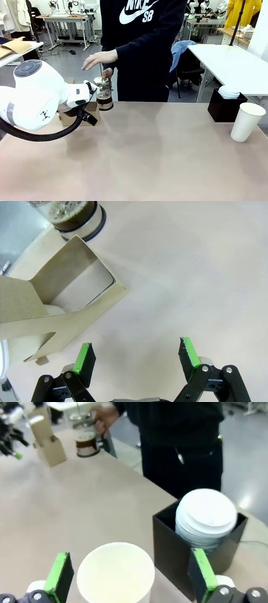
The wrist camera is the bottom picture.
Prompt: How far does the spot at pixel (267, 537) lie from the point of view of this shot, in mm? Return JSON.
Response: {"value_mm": 1475}

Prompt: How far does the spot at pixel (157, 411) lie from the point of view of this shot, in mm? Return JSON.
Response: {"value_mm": 612}

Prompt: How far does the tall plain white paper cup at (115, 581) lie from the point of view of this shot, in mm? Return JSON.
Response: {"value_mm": 282}

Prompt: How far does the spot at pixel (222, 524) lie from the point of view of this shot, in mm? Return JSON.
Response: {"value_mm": 277}

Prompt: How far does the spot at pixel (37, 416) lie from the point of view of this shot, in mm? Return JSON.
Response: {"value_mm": 745}

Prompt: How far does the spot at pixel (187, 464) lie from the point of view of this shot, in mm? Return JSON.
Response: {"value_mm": 674}

